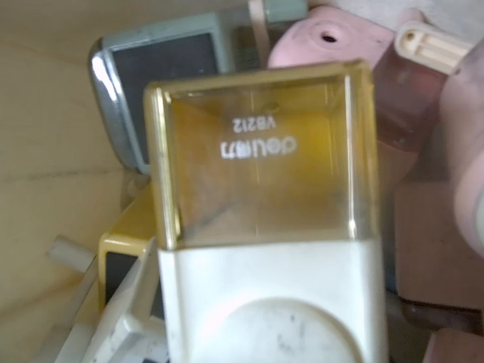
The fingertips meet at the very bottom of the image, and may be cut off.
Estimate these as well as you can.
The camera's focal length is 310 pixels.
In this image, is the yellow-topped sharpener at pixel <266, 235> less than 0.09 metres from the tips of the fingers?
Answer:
Yep
